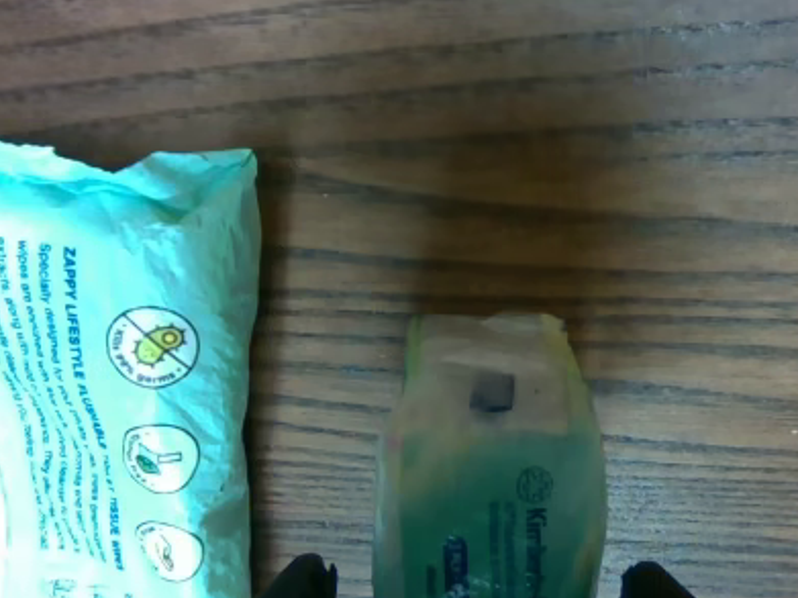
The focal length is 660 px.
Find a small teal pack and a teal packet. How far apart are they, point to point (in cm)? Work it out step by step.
Small teal pack: at (56, 274), depth ~ 9.4 cm
Teal packet: at (490, 490), depth ~ 7.3 cm
Offset in the image plane ~ 6.8 cm
Depth offset = 9.4 - 7.3 = 2.1 cm
Total distance = sqrt(offset in the image plane**2 + depth offset**2) = sqrt(6.8**2 + 2.1**2) = 7.1 cm
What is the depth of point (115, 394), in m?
0.101
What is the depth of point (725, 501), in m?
0.128
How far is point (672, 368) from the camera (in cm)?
12.0
